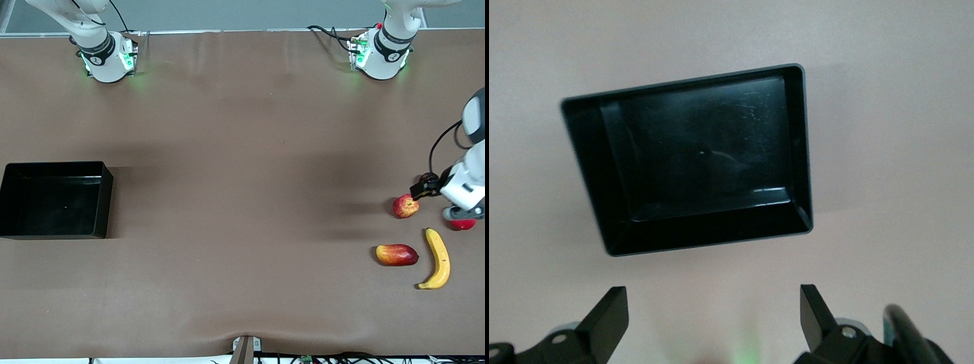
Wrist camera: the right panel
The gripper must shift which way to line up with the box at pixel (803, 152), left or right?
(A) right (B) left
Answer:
A
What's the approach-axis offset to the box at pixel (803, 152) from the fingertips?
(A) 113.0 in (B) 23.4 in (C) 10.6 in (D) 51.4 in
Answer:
C
